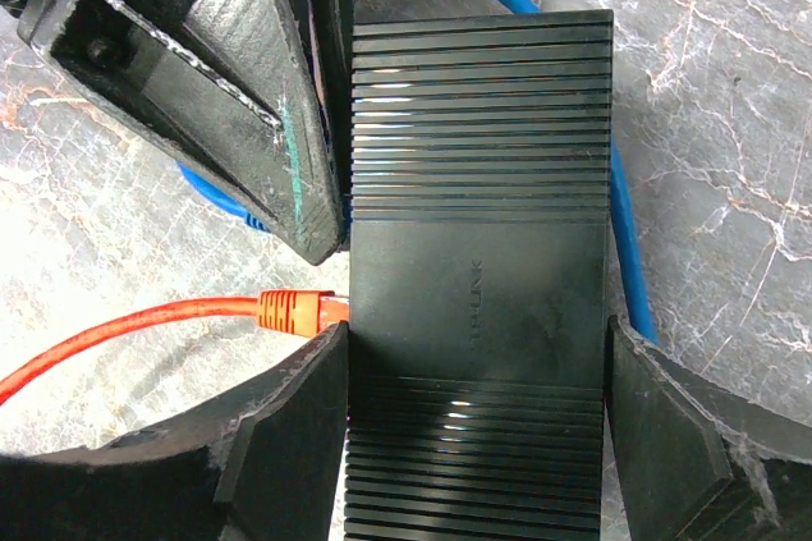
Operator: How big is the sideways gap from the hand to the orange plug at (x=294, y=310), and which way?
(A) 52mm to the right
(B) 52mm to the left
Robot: B
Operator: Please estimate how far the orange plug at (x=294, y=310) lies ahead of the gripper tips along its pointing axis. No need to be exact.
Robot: 9mm.
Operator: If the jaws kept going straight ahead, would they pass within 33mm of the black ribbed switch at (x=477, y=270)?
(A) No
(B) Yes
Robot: B
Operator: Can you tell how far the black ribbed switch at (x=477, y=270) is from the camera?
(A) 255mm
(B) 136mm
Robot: B
